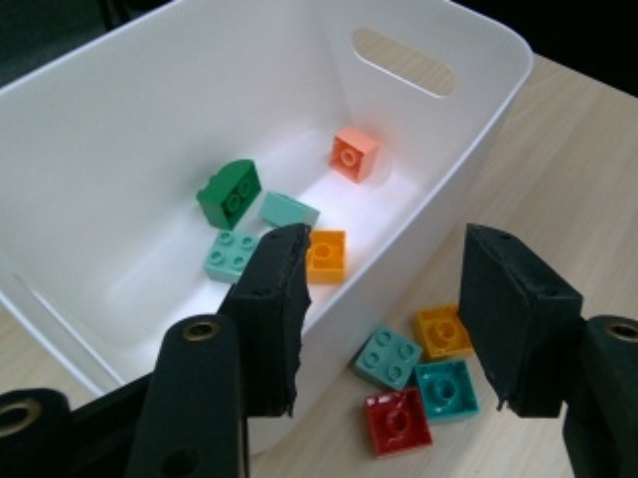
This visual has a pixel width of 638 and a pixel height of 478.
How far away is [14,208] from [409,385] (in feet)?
0.775

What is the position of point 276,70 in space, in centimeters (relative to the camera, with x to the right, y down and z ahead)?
(-3.1, -12.6, 32.6)

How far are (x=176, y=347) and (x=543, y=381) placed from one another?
5.9cm

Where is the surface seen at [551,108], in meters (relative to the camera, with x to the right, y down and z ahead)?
(0.232, -0.130, 0.415)

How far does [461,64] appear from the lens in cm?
26.2

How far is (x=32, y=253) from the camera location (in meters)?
0.236

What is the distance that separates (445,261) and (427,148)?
87 mm

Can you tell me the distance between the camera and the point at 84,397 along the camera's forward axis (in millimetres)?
272

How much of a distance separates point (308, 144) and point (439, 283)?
164 mm

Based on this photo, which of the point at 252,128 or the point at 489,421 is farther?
the point at 252,128

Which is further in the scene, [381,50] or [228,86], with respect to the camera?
[381,50]

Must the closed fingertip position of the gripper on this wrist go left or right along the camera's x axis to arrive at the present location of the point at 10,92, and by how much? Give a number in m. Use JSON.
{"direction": "left", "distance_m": 0.156}

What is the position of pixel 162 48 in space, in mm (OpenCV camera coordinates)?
(-89, -109, 252)

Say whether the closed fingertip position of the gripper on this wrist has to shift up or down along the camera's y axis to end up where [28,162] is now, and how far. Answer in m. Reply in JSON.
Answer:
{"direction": "up", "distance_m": 0.046}

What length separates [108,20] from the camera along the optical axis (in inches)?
48.04

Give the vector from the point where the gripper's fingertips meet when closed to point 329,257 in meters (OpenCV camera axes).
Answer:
(-0.010, 0.005, 0.175)

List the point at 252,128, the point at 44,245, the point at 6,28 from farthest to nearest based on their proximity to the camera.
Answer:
the point at 6,28
the point at 252,128
the point at 44,245

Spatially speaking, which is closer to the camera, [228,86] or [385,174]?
[228,86]

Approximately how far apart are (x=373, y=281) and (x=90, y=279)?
19.8 centimetres

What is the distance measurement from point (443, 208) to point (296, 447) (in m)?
0.162

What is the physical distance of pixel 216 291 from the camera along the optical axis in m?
0.305

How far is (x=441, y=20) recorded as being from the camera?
25.4 cm

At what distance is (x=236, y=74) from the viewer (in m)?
0.303

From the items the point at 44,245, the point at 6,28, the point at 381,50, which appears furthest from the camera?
the point at 6,28

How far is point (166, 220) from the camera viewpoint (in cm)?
32.3

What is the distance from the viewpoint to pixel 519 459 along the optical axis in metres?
0.246

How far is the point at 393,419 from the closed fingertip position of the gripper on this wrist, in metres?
0.165
